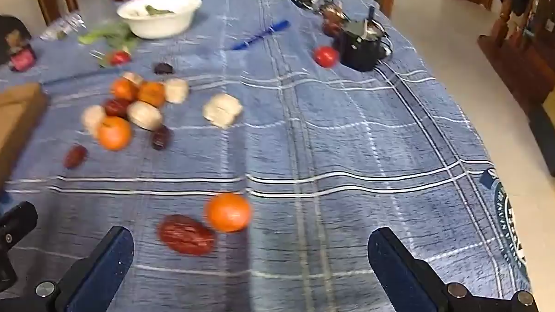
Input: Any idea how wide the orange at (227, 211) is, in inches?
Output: 1.3 inches or so.
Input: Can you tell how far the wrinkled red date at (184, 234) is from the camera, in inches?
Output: Estimated at 7.7 inches.
